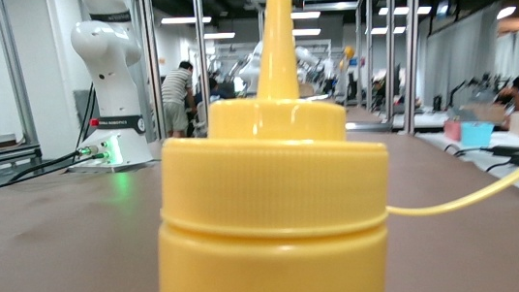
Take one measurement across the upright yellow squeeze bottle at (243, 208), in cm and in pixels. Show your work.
Actual size ~ 5.5 cm
Opposite edges: (162, 208), (385, 208)
Size in the image = 385 - 162 = 223 px
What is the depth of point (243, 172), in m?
0.078
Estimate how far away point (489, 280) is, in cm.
38.7
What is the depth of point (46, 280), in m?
0.418
